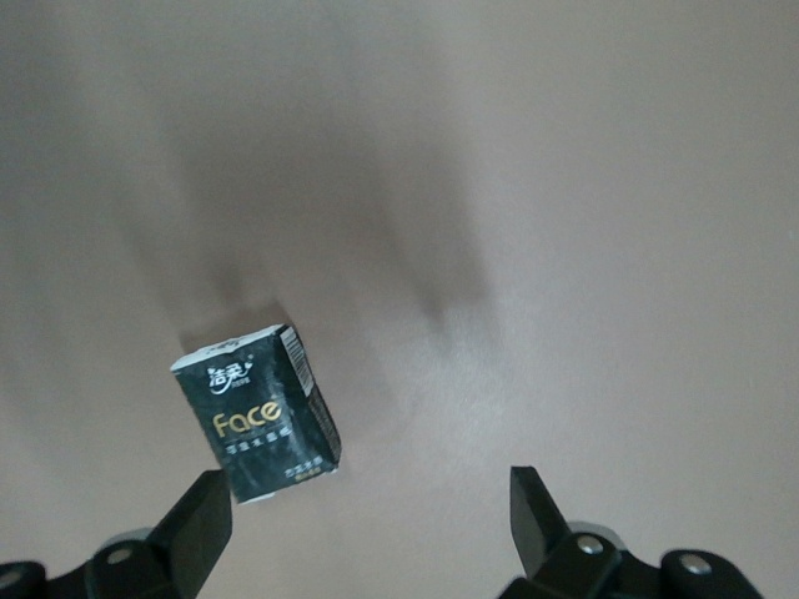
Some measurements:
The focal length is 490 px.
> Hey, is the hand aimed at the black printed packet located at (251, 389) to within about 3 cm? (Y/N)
N
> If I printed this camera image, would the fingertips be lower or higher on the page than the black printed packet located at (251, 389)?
In the camera image, the fingertips appear lower than the black printed packet located at (251, 389).
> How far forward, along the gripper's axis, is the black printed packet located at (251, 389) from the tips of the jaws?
Something like 0.049 m.
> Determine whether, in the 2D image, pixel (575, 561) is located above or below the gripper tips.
Pixel (575, 561) appears below the gripper tips in the 2D image.
